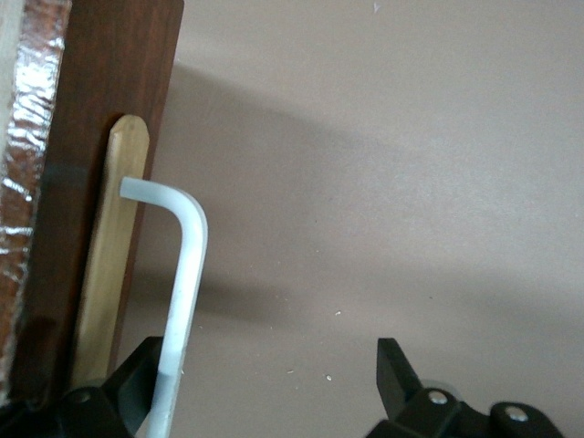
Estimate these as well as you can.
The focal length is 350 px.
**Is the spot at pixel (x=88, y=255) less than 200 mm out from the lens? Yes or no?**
Yes.

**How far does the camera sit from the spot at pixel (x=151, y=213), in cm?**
About 27.3 cm.

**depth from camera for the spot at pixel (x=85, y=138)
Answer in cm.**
About 10.3 cm.

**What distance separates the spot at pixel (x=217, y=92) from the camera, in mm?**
About 267 mm.

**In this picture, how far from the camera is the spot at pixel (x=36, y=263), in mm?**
About 95 mm.

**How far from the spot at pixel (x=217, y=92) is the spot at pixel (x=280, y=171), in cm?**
About 7.6 cm.

